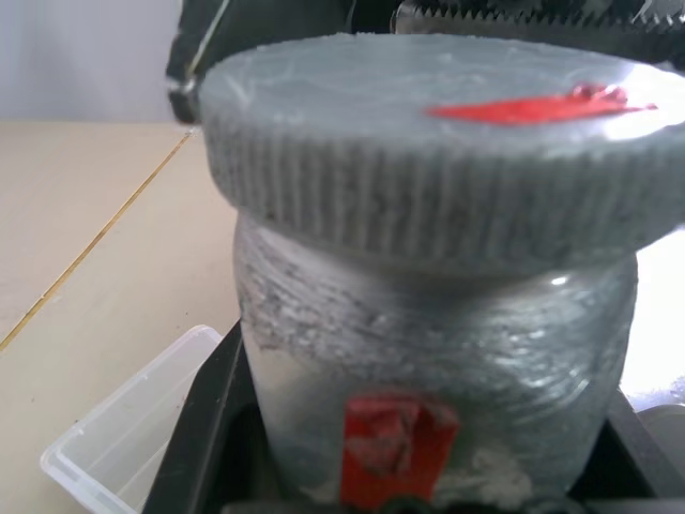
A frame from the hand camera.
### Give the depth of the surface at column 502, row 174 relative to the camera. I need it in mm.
I'd estimate 45 millimeters.

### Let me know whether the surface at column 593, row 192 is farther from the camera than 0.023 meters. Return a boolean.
True

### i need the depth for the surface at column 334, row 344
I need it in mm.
I'd say 57 millimeters.

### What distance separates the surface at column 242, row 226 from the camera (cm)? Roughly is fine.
6 centimeters or so.

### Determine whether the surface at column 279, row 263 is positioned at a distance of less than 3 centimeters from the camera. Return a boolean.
False

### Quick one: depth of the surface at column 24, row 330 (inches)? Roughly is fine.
11 inches or so.

